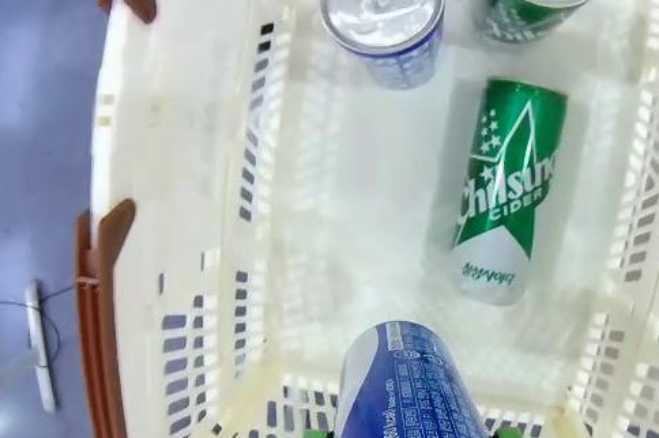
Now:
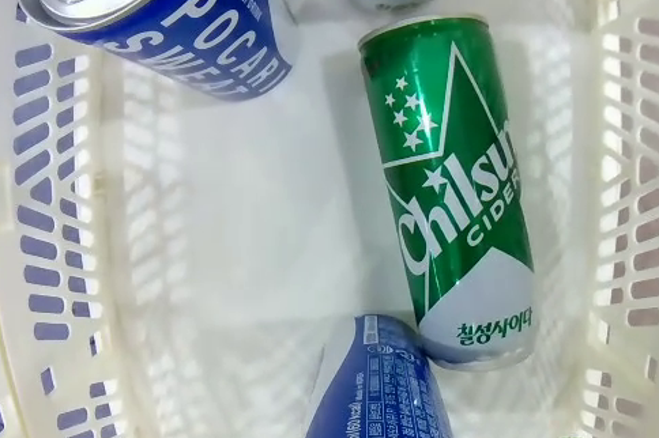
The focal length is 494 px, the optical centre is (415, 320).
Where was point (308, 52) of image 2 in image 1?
[447, 65]
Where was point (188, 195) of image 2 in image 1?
[346, 144]
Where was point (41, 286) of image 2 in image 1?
[246, 182]
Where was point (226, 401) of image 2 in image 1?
[340, 292]
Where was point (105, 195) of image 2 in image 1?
[286, 132]
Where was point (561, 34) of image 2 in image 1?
[614, 84]
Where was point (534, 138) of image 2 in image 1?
[584, 151]
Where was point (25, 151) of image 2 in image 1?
[255, 91]
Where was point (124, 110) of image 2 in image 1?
[307, 76]
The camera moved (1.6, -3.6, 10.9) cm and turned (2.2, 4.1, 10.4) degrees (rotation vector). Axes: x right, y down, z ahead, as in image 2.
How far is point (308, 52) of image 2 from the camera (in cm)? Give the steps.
Match in image 1: (447, 65)
Lens distortion: too large to triangulate
Depth by eye ~ 19.1 cm
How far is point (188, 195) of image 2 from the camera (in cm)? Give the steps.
Match in image 1: (346, 144)
Lens distortion: too large to triangulate
Depth by eye ~ 20.6 cm
